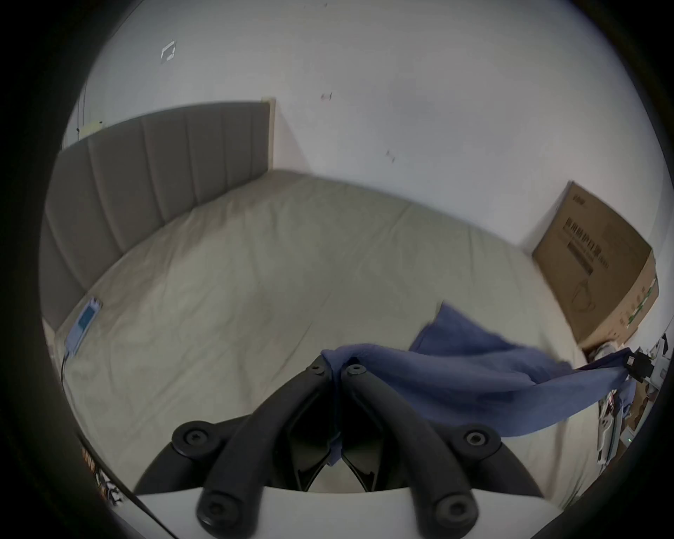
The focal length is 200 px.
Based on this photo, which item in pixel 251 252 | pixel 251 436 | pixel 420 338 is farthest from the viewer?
pixel 251 252

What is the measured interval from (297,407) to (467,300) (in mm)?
457

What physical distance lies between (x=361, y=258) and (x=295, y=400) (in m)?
0.39

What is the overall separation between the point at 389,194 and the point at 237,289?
0.74 m

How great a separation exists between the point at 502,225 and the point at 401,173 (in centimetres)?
57.3

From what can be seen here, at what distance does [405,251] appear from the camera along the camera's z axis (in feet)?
1.62

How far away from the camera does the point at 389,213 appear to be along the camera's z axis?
0.65 metres

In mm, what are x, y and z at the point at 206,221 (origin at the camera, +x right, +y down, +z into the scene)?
(-368, -137, 470)

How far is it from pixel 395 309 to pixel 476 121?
33.02 inches

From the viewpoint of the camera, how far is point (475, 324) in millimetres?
333

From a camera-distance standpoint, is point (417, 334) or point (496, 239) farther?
point (496, 239)

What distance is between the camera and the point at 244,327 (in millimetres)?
275

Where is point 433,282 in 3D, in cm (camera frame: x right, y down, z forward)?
(22.0, 2.9, 42.1)

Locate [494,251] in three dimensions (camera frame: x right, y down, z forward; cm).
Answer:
(61.8, -7.4, 62.0)

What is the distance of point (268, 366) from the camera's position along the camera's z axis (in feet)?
0.78

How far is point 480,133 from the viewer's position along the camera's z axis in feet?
1.80

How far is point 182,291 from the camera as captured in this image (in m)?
0.30

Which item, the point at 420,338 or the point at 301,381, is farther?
the point at 420,338

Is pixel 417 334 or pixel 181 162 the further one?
pixel 181 162

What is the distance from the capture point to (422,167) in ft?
2.42

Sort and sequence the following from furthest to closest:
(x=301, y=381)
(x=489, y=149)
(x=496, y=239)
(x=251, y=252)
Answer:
1. (x=496, y=239)
2. (x=489, y=149)
3. (x=251, y=252)
4. (x=301, y=381)

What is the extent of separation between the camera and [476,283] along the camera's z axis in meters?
0.45

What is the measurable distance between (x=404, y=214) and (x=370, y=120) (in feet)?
1.45
